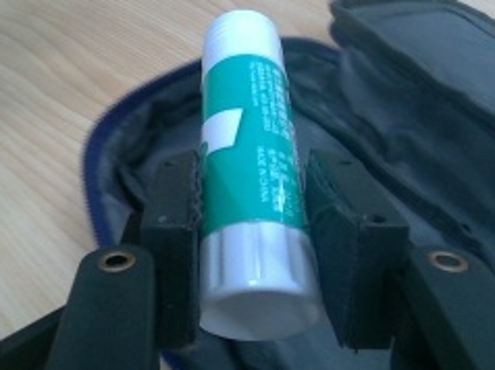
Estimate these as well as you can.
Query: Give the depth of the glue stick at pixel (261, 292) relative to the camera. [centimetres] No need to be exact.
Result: 7 cm
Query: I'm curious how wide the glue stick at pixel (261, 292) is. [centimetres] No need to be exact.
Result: 2 cm
